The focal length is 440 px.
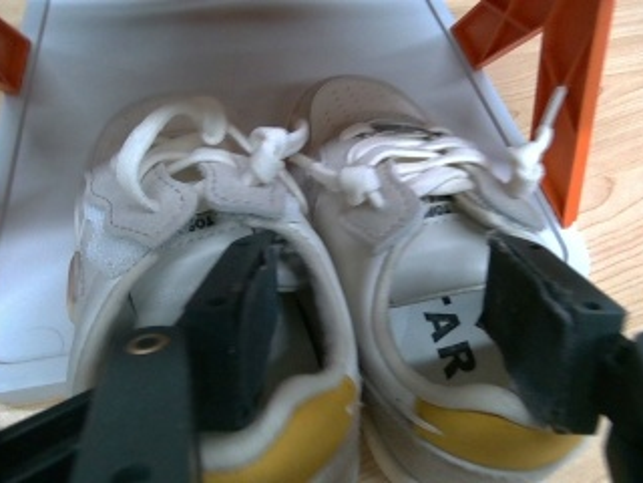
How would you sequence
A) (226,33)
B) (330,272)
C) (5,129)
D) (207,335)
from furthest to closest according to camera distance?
(226,33) → (5,129) → (330,272) → (207,335)

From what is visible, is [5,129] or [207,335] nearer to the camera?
[207,335]

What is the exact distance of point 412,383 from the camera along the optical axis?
0.085 meters

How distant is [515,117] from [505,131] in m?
0.031

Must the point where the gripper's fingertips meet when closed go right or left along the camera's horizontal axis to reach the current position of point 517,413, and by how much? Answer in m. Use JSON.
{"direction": "right", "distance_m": 0.019}

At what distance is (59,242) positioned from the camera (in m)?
0.173

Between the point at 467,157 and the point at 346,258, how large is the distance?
43 millimetres

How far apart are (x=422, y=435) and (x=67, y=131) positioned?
0.201 m

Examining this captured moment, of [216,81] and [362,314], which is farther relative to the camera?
[216,81]

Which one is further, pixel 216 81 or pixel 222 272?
pixel 216 81

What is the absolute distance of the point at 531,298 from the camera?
79mm

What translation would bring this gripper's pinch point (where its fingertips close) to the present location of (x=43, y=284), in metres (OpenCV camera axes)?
(-0.116, 0.008, 0.050)

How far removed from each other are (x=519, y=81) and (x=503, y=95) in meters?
0.020

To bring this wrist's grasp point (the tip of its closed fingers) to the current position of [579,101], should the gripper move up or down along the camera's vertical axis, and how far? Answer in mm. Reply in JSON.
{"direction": "up", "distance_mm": 64}

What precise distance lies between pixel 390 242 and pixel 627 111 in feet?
0.802

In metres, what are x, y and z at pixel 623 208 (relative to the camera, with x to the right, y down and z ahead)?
(0.152, -0.017, 0.212)

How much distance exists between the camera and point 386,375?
89 millimetres

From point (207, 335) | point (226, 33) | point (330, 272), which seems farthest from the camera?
point (226, 33)

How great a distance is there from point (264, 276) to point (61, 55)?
22.0 centimetres

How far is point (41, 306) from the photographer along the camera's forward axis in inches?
6.26

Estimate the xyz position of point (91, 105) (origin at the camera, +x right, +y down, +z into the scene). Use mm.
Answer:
(-111, -65, 214)

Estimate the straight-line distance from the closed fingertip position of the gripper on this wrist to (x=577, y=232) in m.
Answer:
0.140

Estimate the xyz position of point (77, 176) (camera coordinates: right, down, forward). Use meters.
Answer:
(-0.105, -0.028, 0.191)

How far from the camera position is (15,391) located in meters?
0.144

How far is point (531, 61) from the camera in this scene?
0.270 metres

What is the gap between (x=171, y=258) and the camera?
0.090 metres

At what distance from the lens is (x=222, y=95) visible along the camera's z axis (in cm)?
22.4
